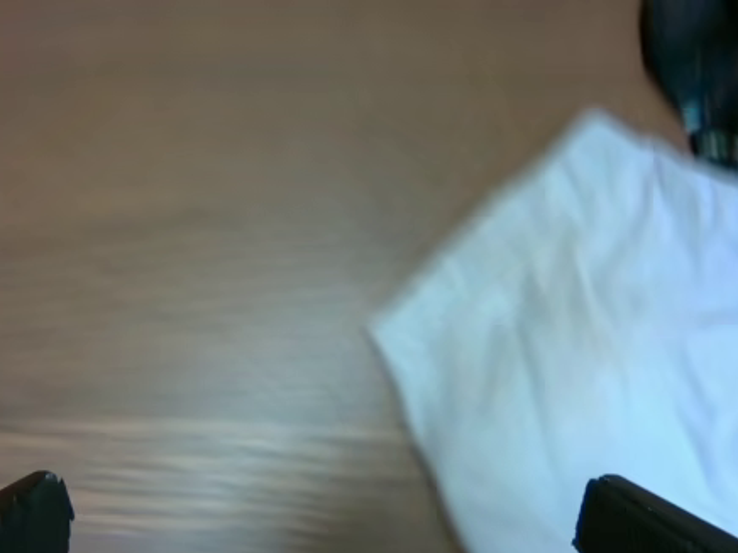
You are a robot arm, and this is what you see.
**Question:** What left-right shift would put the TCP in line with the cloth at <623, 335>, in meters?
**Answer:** 0.14 meters right

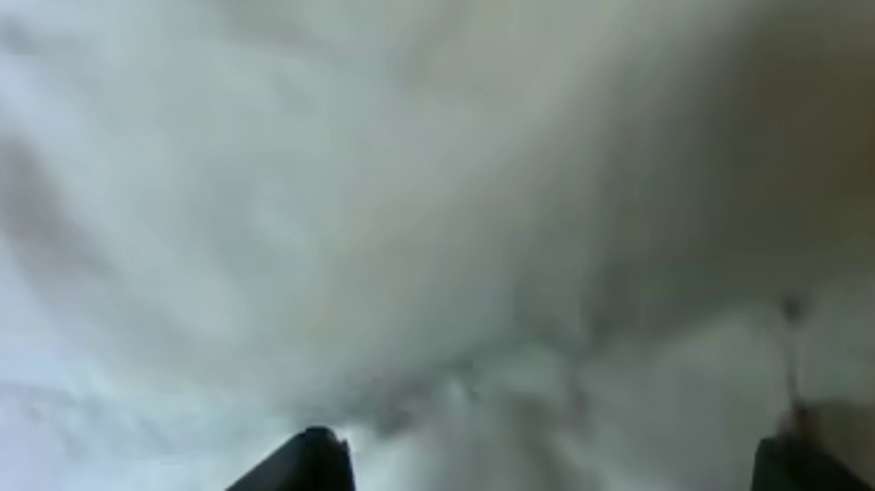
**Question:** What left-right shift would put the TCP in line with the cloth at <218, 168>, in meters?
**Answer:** 0.05 meters left

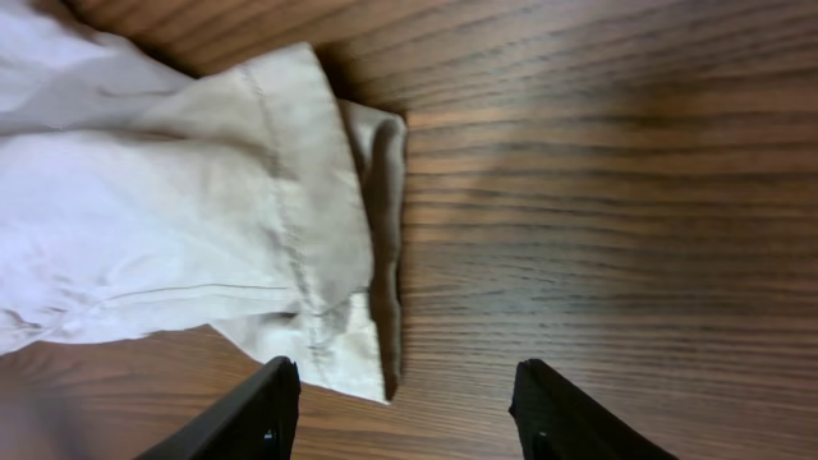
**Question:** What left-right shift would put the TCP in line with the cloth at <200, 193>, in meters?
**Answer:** 0.08 meters left

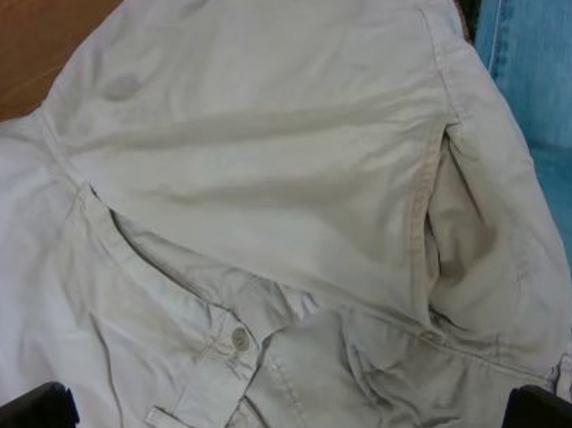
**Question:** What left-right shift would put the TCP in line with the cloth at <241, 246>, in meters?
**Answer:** 0.04 meters left

